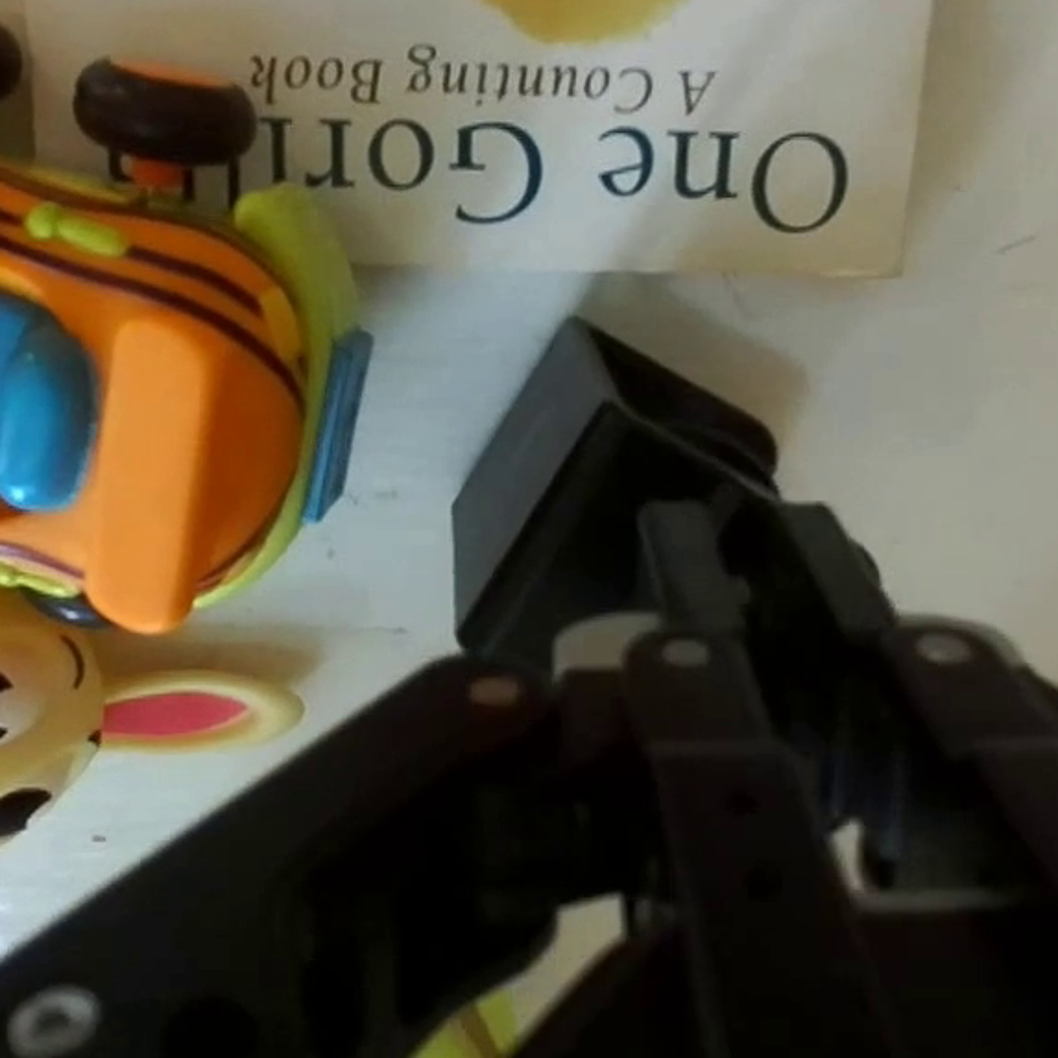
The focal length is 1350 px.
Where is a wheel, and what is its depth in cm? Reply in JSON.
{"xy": [168, 113], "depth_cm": 20.9}
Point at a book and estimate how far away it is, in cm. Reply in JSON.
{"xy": [645, 23], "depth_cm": 23.3}
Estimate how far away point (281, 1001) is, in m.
0.087
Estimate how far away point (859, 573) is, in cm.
14.6
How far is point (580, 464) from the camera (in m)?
0.207
